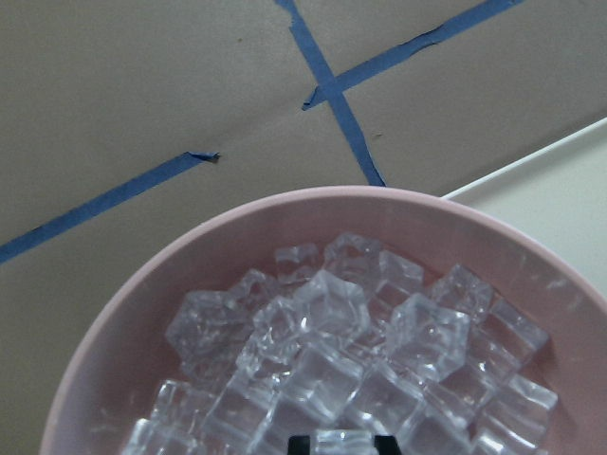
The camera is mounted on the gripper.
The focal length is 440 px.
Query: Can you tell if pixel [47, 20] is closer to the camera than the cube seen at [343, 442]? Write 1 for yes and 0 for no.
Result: 0
